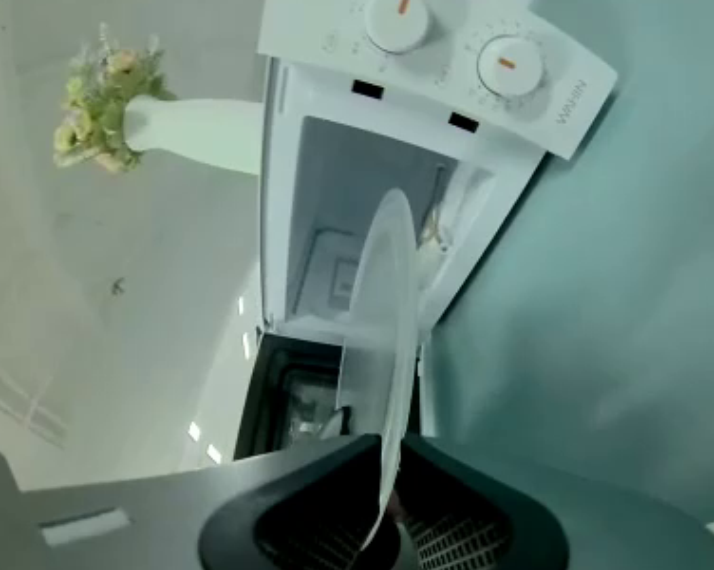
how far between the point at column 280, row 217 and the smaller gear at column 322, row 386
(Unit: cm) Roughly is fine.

Smaller gear not visible.

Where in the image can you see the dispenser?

Not visible.

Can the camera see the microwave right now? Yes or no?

Yes.

